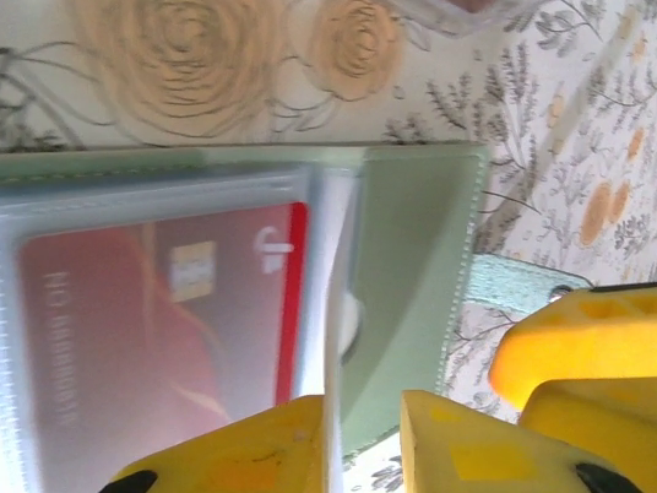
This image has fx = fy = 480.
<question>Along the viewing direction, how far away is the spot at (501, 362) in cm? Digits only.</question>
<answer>10.8</answer>
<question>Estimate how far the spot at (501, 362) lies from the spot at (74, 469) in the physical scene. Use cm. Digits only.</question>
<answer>9.0</answer>
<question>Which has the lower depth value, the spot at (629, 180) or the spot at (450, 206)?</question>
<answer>spot at (450, 206)</answer>
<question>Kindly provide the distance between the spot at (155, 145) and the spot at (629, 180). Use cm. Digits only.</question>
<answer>31.0</answer>
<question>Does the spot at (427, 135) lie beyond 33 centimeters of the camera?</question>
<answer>No</answer>
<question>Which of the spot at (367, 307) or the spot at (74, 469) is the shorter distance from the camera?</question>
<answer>spot at (74, 469)</answer>
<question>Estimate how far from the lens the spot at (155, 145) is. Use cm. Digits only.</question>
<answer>9.0</answer>
